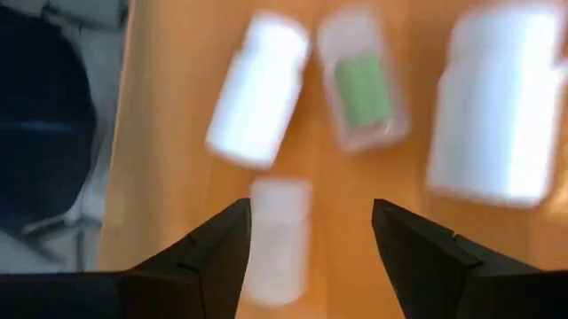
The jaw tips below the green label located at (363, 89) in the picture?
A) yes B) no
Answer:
A
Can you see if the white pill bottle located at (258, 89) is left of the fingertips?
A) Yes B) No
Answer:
A
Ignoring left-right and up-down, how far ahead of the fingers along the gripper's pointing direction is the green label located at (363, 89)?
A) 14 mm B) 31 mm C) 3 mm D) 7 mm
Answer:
B
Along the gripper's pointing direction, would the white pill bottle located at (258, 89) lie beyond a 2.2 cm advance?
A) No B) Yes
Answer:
B
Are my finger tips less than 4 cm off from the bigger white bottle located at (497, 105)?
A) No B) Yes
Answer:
A
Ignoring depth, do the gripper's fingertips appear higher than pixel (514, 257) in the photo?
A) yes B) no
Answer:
A
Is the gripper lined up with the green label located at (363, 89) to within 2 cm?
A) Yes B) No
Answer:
B
